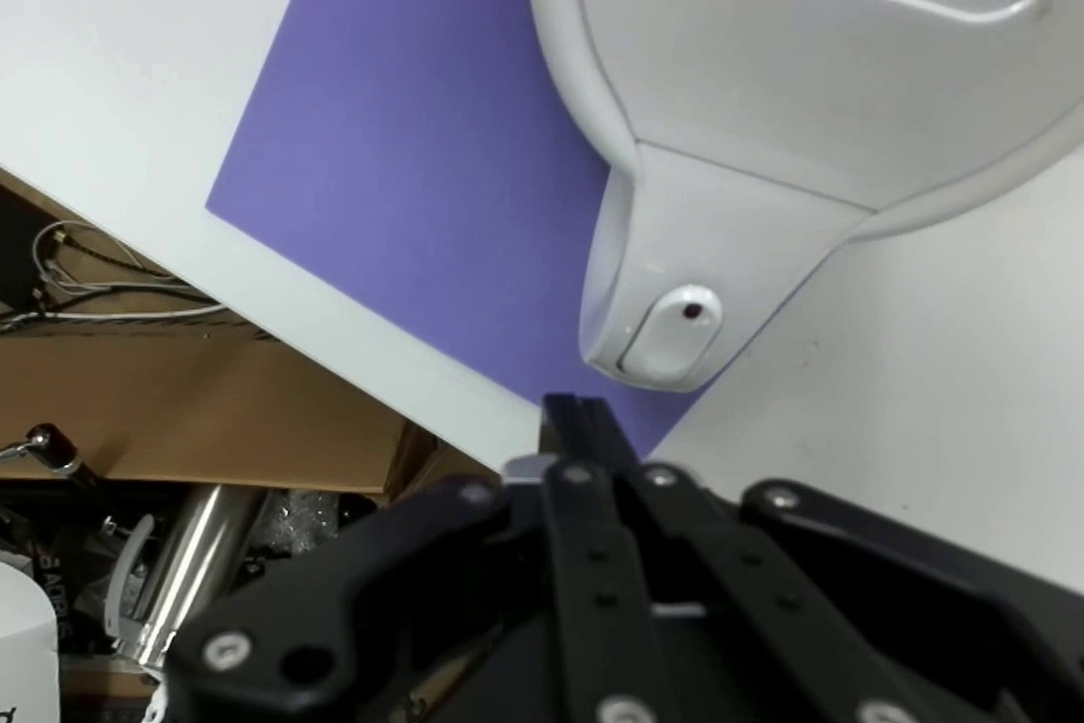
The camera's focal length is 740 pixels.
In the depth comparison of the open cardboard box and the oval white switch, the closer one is the oval white switch.
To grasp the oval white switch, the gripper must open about 1.6 cm.
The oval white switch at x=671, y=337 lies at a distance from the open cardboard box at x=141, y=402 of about 80.8 cm.
